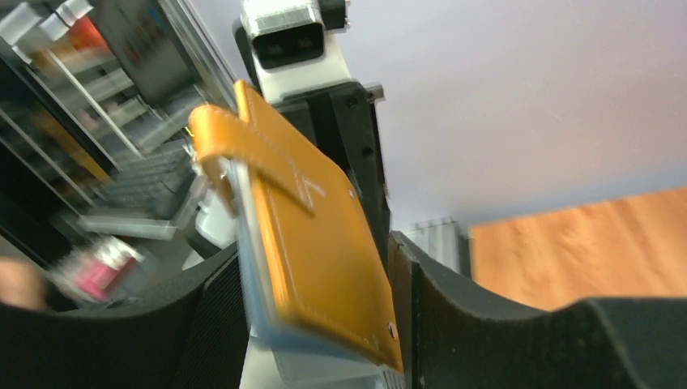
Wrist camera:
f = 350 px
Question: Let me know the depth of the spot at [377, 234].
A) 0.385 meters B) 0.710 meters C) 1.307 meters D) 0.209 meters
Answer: D)

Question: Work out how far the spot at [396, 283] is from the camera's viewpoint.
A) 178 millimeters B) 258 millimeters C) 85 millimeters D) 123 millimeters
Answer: D)

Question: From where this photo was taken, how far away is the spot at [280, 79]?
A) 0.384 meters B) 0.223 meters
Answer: B)

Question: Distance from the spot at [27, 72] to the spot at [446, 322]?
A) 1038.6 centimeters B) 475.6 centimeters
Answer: B)

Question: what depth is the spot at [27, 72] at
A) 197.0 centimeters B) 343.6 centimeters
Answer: B)

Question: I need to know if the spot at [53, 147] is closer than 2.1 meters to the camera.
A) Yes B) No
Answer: B)

